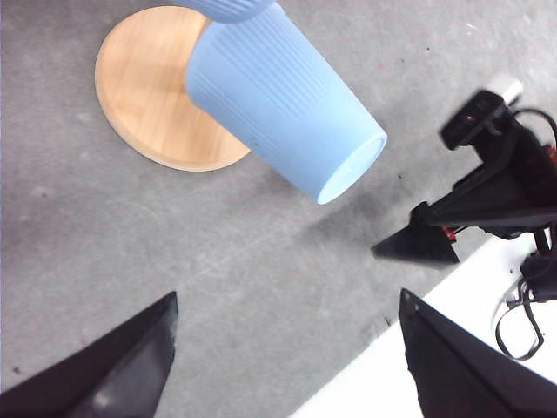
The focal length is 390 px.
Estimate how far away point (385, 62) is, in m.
0.482
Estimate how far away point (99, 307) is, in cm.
30.2
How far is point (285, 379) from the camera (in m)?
0.355
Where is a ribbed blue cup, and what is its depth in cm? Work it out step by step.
Pixel: (256, 74)
Edges: (211, 23), (348, 186)
Span in pixels = √((348 − 211)² + (186 − 23)²) = 213 px
True span ≈ 12.9 cm
Depth = focal length × true span / span in pixels = 390 × 12.9 / 213 = 23.6 cm
